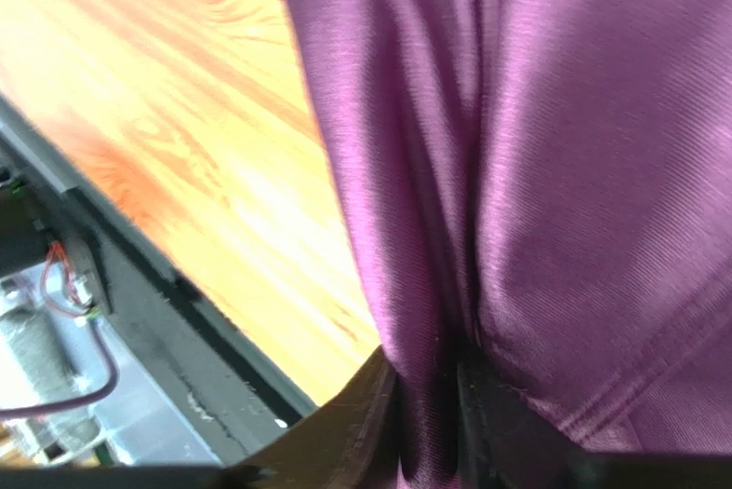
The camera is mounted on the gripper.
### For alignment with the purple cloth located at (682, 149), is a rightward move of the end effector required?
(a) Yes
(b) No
(a) Yes

